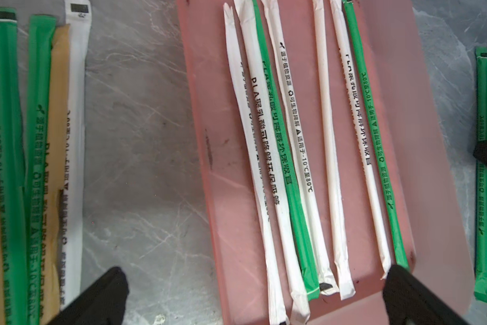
the green straw located at (396, 243) sideways correction: right by 4.6 inches
the green straw located at (396, 243) approach depth from the jaw tips: 3.8 inches
